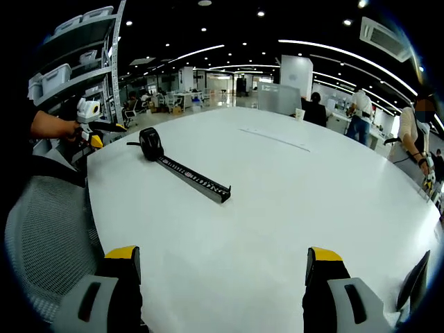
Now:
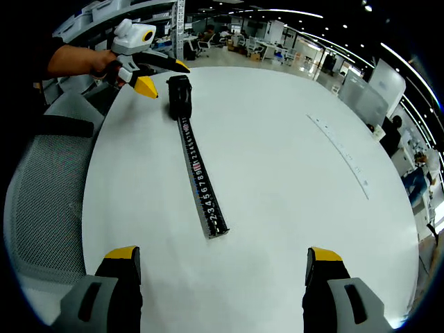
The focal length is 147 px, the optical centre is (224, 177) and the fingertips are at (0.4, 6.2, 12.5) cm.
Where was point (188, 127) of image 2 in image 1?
[167, 160]
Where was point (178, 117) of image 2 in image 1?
[156, 158]
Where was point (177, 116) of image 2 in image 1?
[154, 158]
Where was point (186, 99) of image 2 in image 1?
[158, 145]
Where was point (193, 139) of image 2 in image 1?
[175, 164]
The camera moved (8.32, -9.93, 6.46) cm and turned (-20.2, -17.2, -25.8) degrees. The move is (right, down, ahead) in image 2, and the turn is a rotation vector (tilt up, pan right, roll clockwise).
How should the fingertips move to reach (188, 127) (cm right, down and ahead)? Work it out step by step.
Match in image 1: (167, 160)
Lens distortion: small
Corrected for the turn = (167, 160) rotated by (20.2, 17.2, 25.8) degrees = (234, 91)
Disparity in x = 234 - 188 = 46 px
Pixels from centre = 234 - 224 = 10 px
Depth = (focal length · move right - pixels from centre · move ahead) / disparity = (147 · 8.32 - 10 · 6.46) / 46 = (1223.04 - 64.6) / 46 = 1158.44 / 46 = 25.2 cm
Right of the camera ≈ -6.5 cm
Down from the camera ≈ -9.1 cm
From the fingertips = (right, down, depth) - fingertips = (-6.5, -9.1, 25.2) - (0.4, 6.2, 12.5) = (-6.9, -15.3, 12.7) cm
Between the fingers? no
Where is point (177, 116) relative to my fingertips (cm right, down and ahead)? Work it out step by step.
Match in image 1: (154, 158)
Lens distortion: small
Corrected for the turn = (154, 158) rotated by (20.2, 17.2, 25.8) degrees = (223, 84)
Disparity in x = 223 - 177 = 46 px
Pixels from centre = 223 - 224 = -1 px
Depth = (focal length · move right - pixels from centre · move ahead) / disparity = (147 · 8.32 - (-1) · 6.46) / 46 = (1223.04 - (-6.46)) / 46 = 1229.5 / 46 = 26.7 cm
Right of the camera ≈ -9.4 cm
Down from the camera ≈ -12.2 cm
From the fingertips = (right, down, depth) - fingertips = (-9.4, -12.2, 26.7) - (0.4, 6.2, 12.5) = (-9.8, -18.4, 14.2) cm
Between the fingers? no
